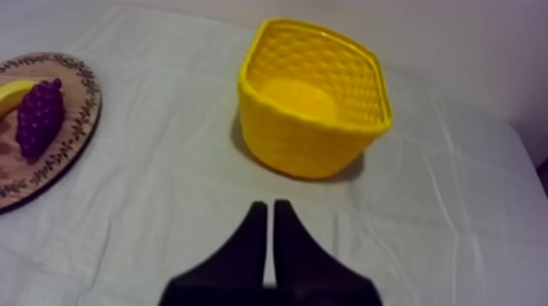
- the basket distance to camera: 12.5 inches.
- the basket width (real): 6.5 inches.
